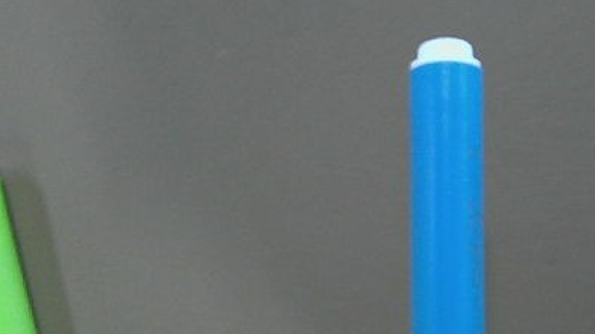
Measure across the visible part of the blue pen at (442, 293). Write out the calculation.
True size ≈ 1.4 cm
Edges: (413, 294), (483, 293)
Size in pixels = sqrt((483 - 413)^2 + (294 - 293)^2) = 70 px
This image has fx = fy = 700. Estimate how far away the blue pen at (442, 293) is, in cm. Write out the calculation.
Depth = focal length * true size / size in pixels = 700 * 1.4 / 70 = 14.0 cm
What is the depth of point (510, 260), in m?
0.24
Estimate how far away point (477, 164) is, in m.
0.14
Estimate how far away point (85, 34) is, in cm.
25.8
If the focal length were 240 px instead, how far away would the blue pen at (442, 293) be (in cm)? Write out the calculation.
Depth = focal length * true size / size in pixels = 240 * 1.4 / 70 = 4.8 cm
